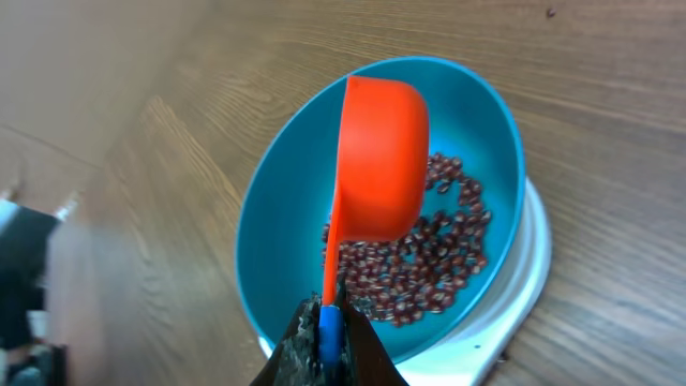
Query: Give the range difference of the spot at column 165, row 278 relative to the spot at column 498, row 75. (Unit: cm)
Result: ~16.3 centimetres.
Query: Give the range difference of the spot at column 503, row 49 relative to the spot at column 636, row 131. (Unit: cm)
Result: ~8.1 centimetres.
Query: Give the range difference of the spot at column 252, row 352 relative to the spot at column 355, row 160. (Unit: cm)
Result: ~20.0 centimetres.
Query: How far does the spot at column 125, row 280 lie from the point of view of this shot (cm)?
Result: ~50.4 centimetres.
